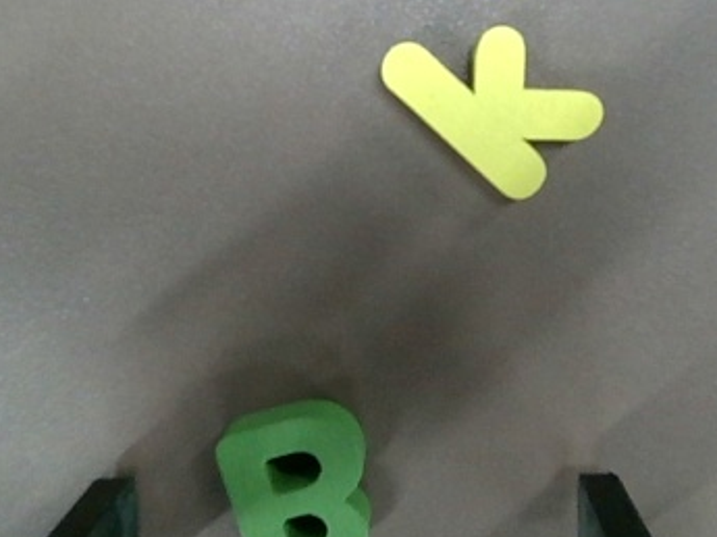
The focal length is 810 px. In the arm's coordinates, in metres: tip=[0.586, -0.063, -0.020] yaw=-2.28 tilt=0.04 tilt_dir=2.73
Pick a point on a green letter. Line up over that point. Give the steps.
Green letter: at (289, 458)
Spot straight below the gripper: (358, 494)
Offset right in the picture ≈ -0.011 m
Offset up in the picture ≈ 0.016 m
Picture right, in the arm's axes = (cos(yaw), sin(yaw)) = (cos(-2.28), sin(-2.28)) = (-0.651, -0.759)
Picture up, in the arm's axes = (-sin(yaw), cos(yaw)) = (0.759, -0.651)
Move = offset right × picture right + offset up × picture up = -0.011 × (-0.651, -0.759) + 0.016 × (0.759, -0.651) = (0.019, -0.002) m
New position = tip + move = (0.586, -0.063) + (0.019, -0.002) = (0.605, -0.065) m
Distance to move = √(0.019² + (-0.002)²) = 0.019 m
Lined up before the move (within 0.02 m)? 0.019 < 0.02, so yes
